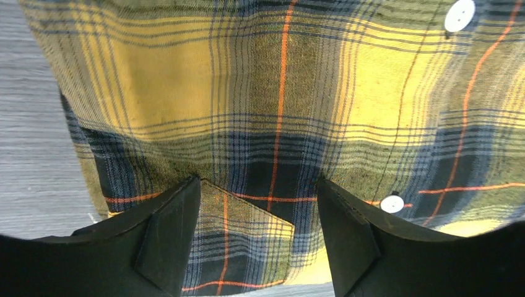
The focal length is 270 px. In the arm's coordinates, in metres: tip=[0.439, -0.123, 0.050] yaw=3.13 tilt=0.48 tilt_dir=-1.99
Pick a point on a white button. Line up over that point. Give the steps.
White button: at (392, 203)
Going straight down, the gripper lands at: (257, 182)
Offset right in the picture ≈ 0.084 m
Offset up in the picture ≈ -0.021 m
Picture right, in the arm's axes = (cos(yaw), sin(yaw)) = (cos(3.13), sin(3.13)) = (-1.000, 0.012)
Picture up, in the arm's axes = (-sin(yaw), cos(yaw)) = (-0.012, -1.000)
Move = offset right · picture right + offset up · picture up = 0.084 · (-1.000, 0.012) + (-0.021) · (-0.012, -1.000) = (-0.084, 0.022) m
Target = tip + move = (0.439, -0.123) + (-0.084, 0.022) = (0.355, -0.101) m
Distance to move = √((-0.084)² + 0.022²) = 0.087 m
Lined up already (within 0.02 m)? 0.087 ≥ 0.02, so no
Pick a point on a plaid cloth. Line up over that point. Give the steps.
Plaid cloth: at (257, 94)
Going straight down, the gripper lands at: (257, 182)
Offset right in the picture ≈ 0.000 m
Offset up in the picture ≈ 0.048 m
Picture right, in the arm's axes = (cos(yaw), sin(yaw)) = (cos(3.13), sin(3.13)) = (-1.000, 0.012)
Picture up, in the arm's axes = (-sin(yaw), cos(yaw)) = (-0.012, -1.000)
Move = offset right · picture right + offset up · picture up = 0.000 · (-1.000, 0.012) + 0.048 · (-0.012, -1.000) = (-0.001, -0.048) m
Target = tip + move = (0.439, -0.123) + (-0.001, -0.048) = (0.438, -0.171) m
Distance to move = √((-0.001)² + (-0.048)²) = 0.048 m
Lined up already (within 0.02 m)? 0.048 ≥ 0.02, so no
